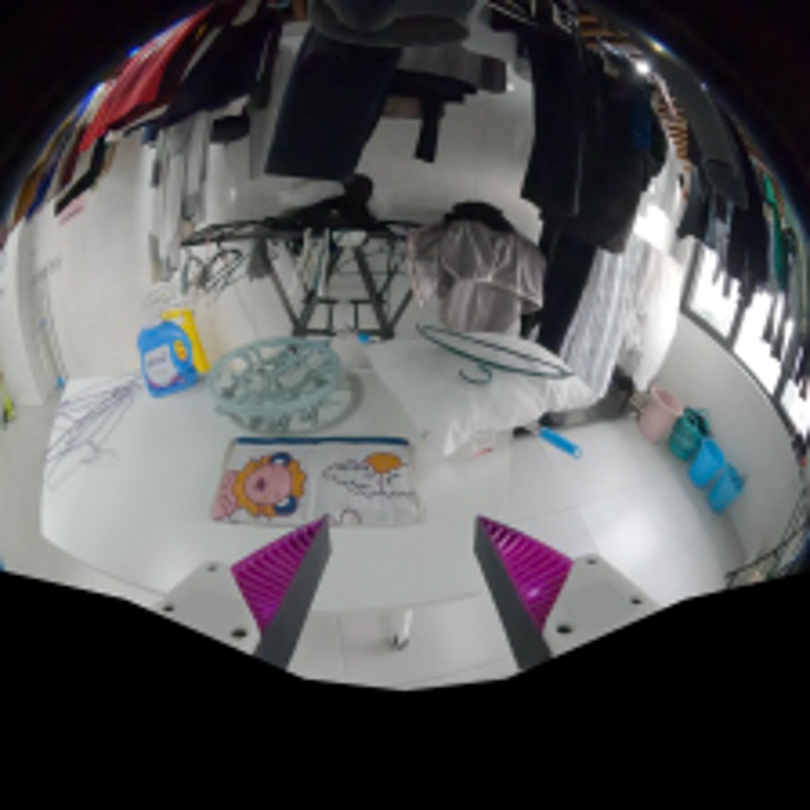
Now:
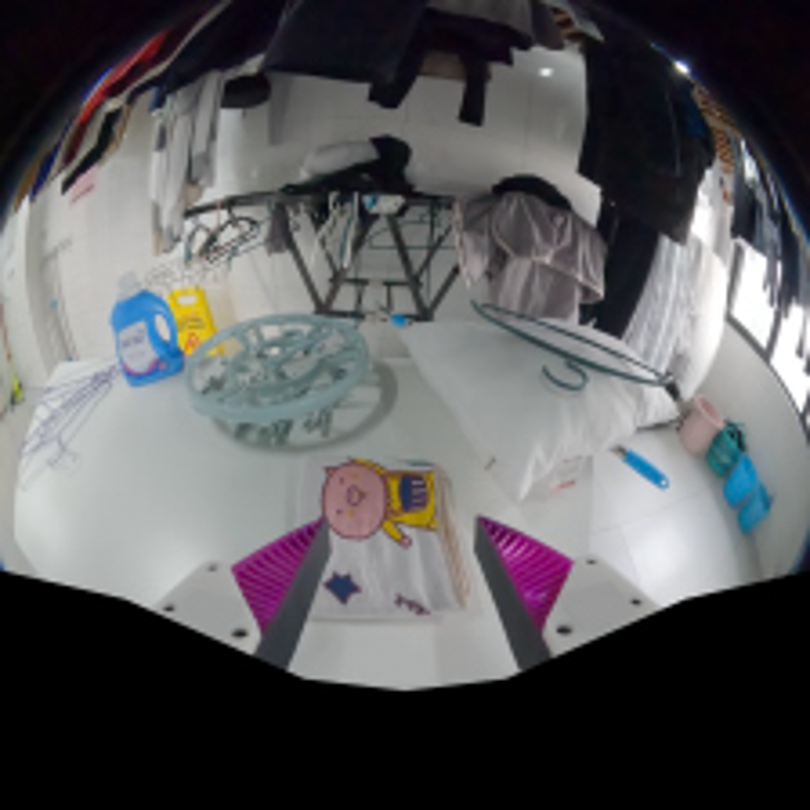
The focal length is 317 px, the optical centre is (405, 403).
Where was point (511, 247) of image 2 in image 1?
[456, 271]
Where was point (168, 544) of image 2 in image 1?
[209, 501]
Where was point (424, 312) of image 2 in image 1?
[386, 328]
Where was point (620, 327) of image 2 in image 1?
[559, 331]
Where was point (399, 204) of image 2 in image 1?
[362, 237]
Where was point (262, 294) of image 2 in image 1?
[242, 313]
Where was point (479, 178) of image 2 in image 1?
[436, 203]
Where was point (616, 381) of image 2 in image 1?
[520, 377]
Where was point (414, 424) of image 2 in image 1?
[375, 415]
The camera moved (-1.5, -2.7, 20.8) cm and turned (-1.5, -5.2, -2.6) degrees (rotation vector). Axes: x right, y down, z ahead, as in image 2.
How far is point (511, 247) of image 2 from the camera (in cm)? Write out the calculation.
Same point in image 1: (456, 271)
Lens distortion: too large to triangulate
Estimated depth ≈ 87.1 cm
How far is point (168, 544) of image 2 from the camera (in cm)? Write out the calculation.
Same point in image 1: (209, 501)
Lens distortion: too large to triangulate
Estimated depth ≈ 26.1 cm
